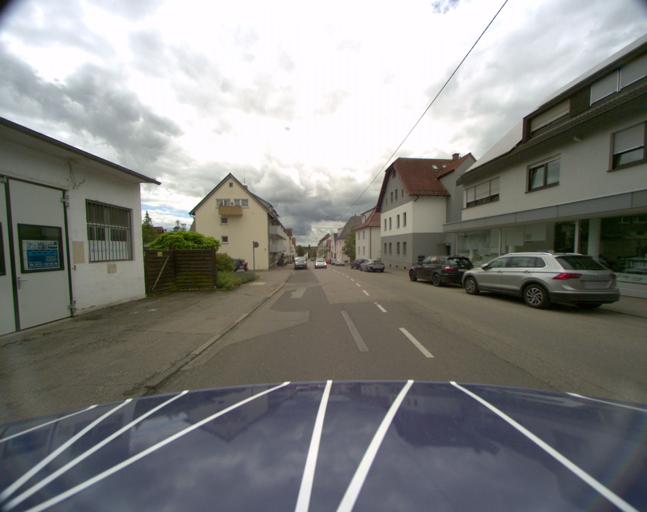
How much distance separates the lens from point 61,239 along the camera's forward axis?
6.14m

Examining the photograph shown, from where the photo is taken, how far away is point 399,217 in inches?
1117

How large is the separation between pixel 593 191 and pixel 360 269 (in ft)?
71.5

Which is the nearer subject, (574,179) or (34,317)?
(34,317)

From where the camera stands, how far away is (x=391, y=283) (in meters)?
14.3

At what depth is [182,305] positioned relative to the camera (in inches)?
342

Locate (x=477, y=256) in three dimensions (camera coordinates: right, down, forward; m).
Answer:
(11.63, 0.07, 17.70)

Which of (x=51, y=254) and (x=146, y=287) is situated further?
(x=146, y=287)

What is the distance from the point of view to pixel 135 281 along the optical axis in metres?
8.69

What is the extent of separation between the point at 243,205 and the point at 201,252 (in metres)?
26.1

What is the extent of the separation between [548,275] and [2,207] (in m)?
12.9

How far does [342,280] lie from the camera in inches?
651

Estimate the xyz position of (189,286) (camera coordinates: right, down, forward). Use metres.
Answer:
(-6.13, 1.40, 11.22)

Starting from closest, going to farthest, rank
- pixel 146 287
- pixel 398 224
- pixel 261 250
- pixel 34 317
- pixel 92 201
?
pixel 34 317, pixel 92 201, pixel 146 287, pixel 398 224, pixel 261 250

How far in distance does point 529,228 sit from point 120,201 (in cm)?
1803

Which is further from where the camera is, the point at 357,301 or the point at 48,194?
the point at 357,301

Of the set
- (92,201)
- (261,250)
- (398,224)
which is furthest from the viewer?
(261,250)

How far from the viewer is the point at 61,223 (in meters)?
6.23

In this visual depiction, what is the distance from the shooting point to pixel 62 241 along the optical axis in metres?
6.15

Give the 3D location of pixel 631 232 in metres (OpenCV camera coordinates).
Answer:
(18.51, -1.38, 13.86)

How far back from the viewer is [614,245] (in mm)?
11495

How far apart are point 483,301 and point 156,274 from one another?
12.6m

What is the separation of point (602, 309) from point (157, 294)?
14897 millimetres
